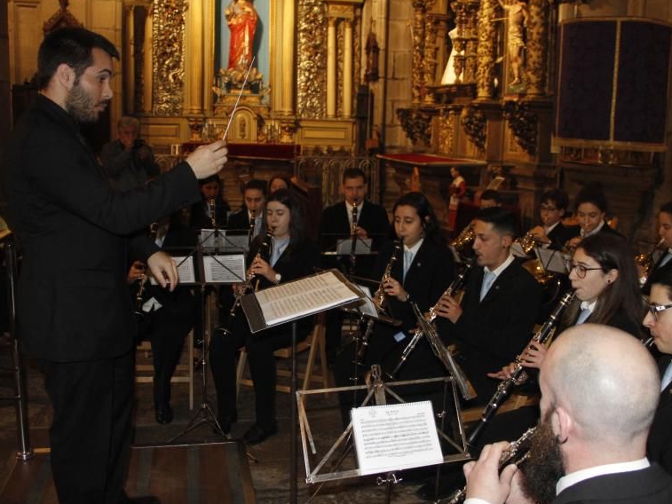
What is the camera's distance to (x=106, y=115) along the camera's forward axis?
42.2 feet

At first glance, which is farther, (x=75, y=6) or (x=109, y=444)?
(x=75, y=6)

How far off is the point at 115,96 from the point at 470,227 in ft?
27.7

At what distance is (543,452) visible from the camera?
1.70 meters

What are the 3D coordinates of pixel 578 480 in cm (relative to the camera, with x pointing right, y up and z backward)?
(49, -46, -163)

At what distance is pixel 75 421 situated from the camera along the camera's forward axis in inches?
112

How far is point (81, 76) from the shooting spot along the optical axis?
9.05 feet

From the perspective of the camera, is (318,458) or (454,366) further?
(318,458)

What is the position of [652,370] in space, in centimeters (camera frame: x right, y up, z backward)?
(65, -24, -165)

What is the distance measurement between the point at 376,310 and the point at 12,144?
1.62 metres

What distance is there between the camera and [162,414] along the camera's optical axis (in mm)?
5077

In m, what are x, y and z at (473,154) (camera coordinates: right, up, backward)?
(1.88, 1.32, -11.15)

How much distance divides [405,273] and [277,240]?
0.89m

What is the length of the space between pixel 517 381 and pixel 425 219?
1.64 metres

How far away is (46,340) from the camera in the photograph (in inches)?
108

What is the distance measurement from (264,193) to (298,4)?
9.22m

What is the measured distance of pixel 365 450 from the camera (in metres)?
2.49

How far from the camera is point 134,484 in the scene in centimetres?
360

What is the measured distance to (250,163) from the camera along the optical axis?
40.1 ft

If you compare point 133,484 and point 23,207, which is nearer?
point 23,207

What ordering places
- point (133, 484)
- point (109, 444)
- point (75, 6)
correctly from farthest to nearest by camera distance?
point (75, 6) > point (133, 484) > point (109, 444)

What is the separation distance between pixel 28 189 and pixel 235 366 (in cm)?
263

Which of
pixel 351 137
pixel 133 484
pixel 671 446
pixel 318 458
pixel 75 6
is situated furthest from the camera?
pixel 351 137
